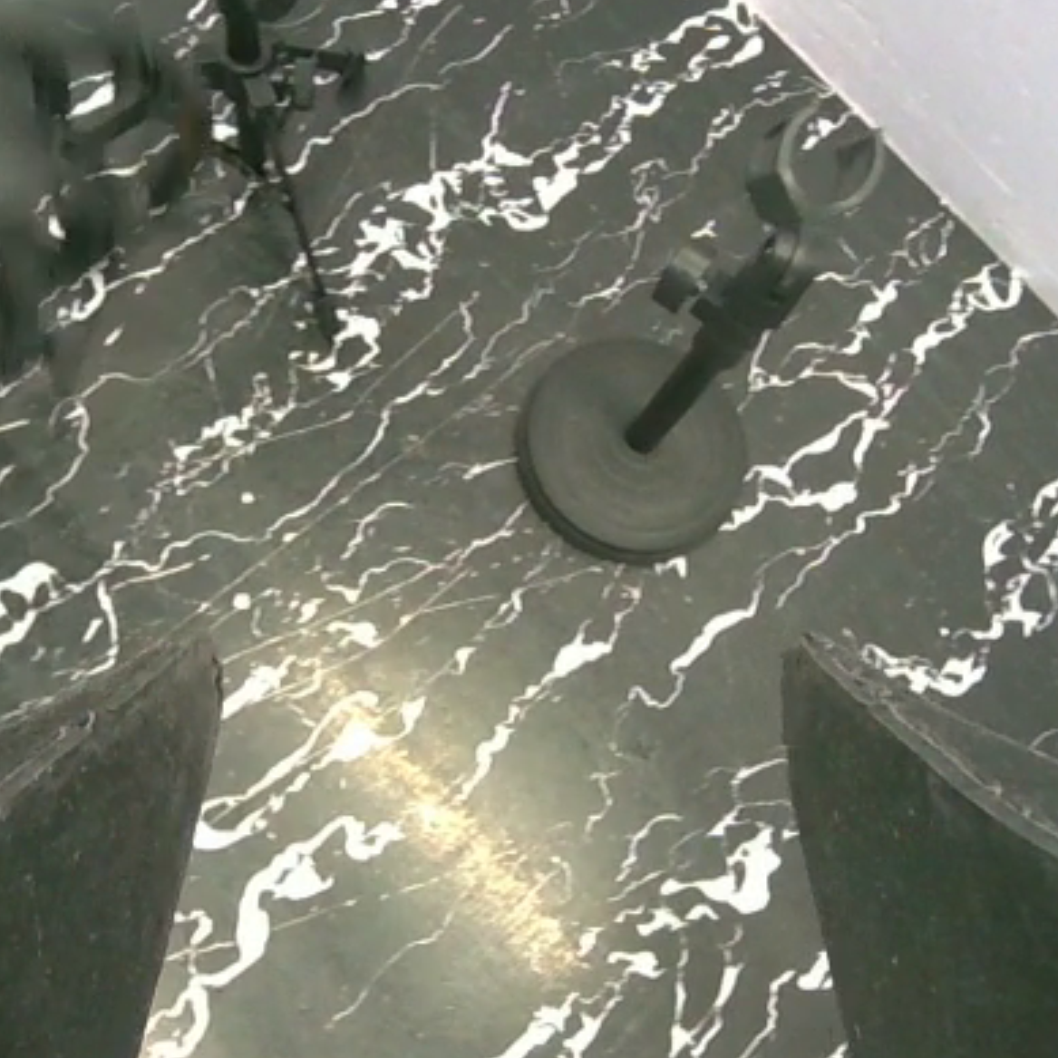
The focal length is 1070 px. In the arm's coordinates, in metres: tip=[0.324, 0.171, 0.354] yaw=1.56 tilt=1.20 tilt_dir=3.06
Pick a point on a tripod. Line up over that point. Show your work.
Tripod: at (267, 72)
Going straight down, the gripper lands at: (371, 810)
Error right in the picture ≈ -0.063 m
Error up in the picture ≈ 0.298 m
Picture right, in the arm's axes = (cos(yaw), sin(yaw)) = (cos(1.56), sin(1.56)) = (0.011, 1.000)
Picture up, in the arm's axes = (-sin(yaw), cos(yaw)) = (-1.000, 0.011)
Move = error right · picture right + error up · picture up = -0.063 · (0.011, 1.000) + 0.298 · (-1.000, 0.011) = (-0.299, -0.060) m
New position = tip + move = (0.324, 0.171) + (-0.299, -0.060) = (0.025, 0.111) m
Distance to move = √((-0.299)² + (-0.060)²) = 0.305 m
Lined up before the move (within 0.02 m)? 0.305 ≥ 0.02, so no
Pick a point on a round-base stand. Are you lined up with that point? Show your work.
Round-base stand: at (629, 507)
Going straight down, the gripper lands at: (371, 810)
Error right in the picture ≈ 0.115 m
Error up in the picture ≈ 0.139 m
Picture right, in the arm's axes = (cos(yaw), sin(yaw)) = (cos(1.56), sin(1.56)) = (0.011, 1.000)
Picture up, in the arm's axes = (-sin(yaw), cos(yaw)) = (-1.000, 0.011)
Move = error right · picture right + error up · picture up = 0.115 · (0.011, 1.000) + 0.139 · (-1.000, 0.011) = (-0.138, 0.117) m
New position = tip + move = (0.324, 0.171) + (-0.138, 0.117) = (0.186, 0.288) m
Distance to move = √((-0.138)² + 0.117²) = 0.181 m
Lined up (within 0.02 m)? 0.181 ≥ 0.02, so no
